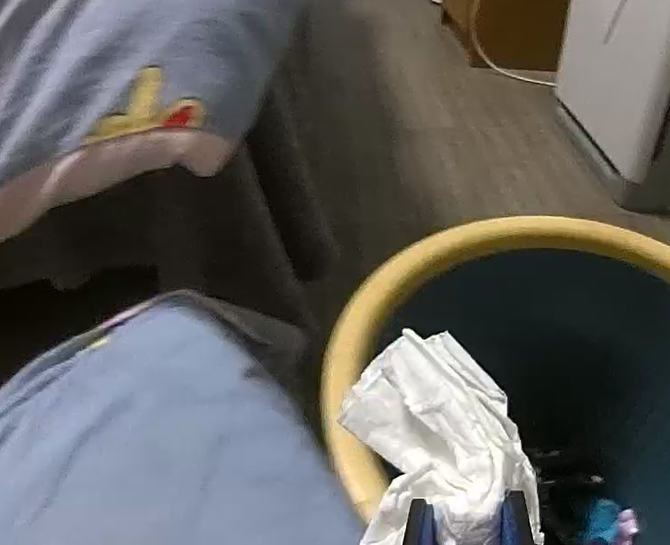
Say how much deeper the point at x=364, y=228 sits than the point at x=386, y=268. [mm] Just the number.
485
Say how much deeper the point at x=302, y=385 sits than the point at x=338, y=445. [mm] Just the number.
348
Say how much deeper the point at x=589, y=192 sits than the point at x=7, y=467. [mm] Just the number.
584
Estimate the distance from the camera to the point at x=369, y=158. [mm] Just the number.
941
What's the 3D distance the point at x=369, y=158 to the point at x=386, y=268 in mm? Just the number.
676
